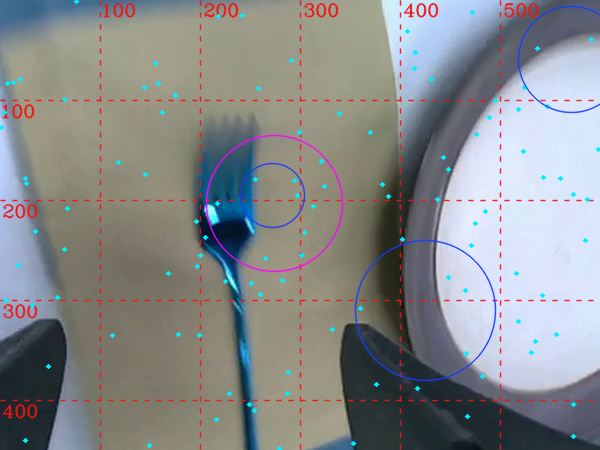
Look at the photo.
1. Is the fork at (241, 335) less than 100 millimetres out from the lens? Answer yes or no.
No
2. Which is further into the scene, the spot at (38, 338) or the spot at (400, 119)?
The spot at (400, 119)
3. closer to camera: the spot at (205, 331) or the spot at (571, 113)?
The spot at (205, 331)
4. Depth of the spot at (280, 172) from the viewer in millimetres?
Roughly 248 millimetres
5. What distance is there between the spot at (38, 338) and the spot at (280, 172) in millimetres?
Roughly 137 millimetres
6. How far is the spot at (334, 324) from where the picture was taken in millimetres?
Roughly 275 millimetres
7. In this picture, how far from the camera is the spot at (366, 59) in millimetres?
Roughly 257 millimetres
